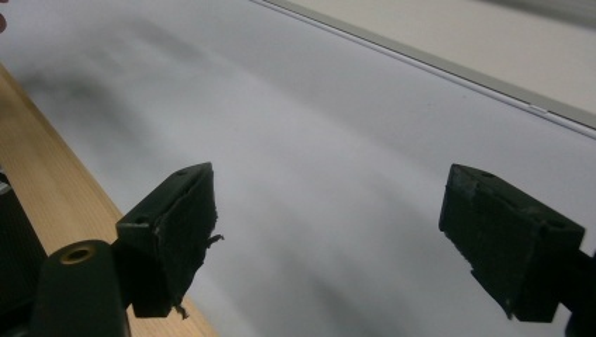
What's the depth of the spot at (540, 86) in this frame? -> 193mm
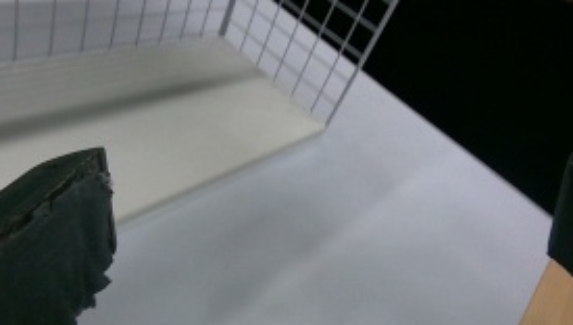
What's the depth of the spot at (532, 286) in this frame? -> 395mm
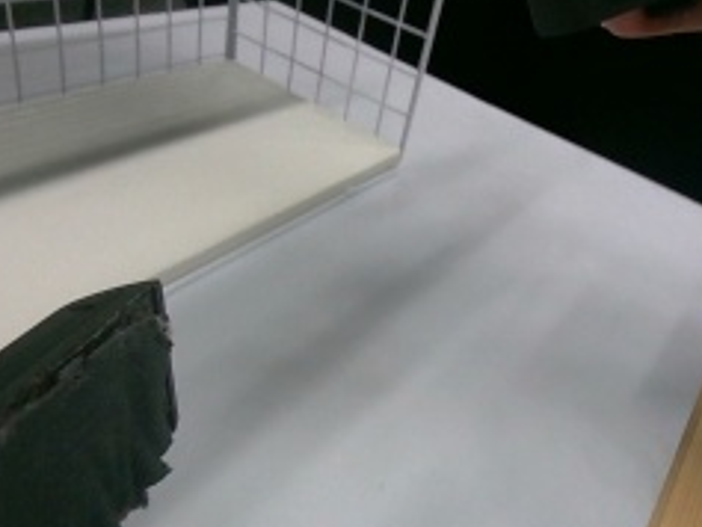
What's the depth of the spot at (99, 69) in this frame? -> 444mm
